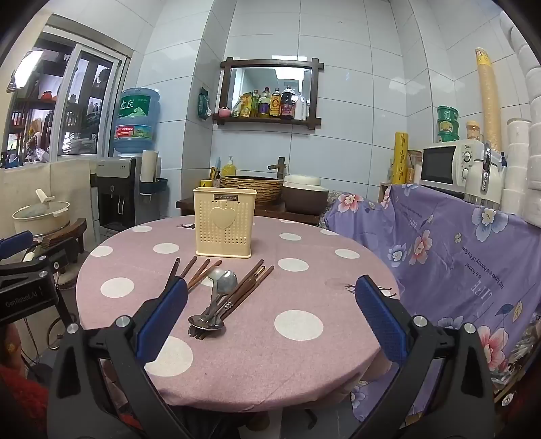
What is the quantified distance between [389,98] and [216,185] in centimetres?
146.7

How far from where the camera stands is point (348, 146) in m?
1.354

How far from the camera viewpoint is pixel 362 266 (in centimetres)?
47.8

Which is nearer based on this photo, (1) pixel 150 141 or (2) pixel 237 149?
(1) pixel 150 141

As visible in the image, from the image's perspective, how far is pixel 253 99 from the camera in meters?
1.277

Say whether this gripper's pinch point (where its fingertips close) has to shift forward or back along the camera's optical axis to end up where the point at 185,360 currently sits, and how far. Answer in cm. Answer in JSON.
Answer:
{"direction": "forward", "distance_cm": 5.5}

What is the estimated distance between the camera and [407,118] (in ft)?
3.983

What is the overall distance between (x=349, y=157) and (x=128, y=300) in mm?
1478

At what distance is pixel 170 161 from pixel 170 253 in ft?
2.835

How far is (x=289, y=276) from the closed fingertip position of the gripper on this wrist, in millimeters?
300

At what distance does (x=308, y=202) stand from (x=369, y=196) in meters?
0.696

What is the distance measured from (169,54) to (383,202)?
171.7 centimetres

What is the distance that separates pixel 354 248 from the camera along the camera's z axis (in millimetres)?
600

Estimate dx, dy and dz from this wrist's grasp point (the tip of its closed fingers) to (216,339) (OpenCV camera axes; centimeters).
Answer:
(-7.1, 12.0, 9.9)

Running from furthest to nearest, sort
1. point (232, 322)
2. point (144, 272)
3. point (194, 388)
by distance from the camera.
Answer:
point (144, 272), point (232, 322), point (194, 388)

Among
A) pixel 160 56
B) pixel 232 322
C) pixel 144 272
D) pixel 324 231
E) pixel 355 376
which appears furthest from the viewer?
pixel 160 56

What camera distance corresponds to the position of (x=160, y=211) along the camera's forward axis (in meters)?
1.201

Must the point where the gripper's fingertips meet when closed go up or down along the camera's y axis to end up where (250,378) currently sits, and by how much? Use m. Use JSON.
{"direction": "down", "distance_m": 0.138}

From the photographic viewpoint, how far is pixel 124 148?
910 millimetres

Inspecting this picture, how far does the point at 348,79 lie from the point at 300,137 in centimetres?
62.3

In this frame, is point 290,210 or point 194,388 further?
point 290,210

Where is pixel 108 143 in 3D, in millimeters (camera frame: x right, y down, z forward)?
(-1047, -481, 973)

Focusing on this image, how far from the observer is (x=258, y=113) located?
4.306ft

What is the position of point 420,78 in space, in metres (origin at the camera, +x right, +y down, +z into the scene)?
(1.049, -0.975, 0.911)

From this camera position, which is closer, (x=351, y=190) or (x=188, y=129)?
(x=188, y=129)

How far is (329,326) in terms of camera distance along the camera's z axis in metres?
0.270

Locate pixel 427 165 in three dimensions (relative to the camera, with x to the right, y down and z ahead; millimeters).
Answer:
(874, -294, 892)
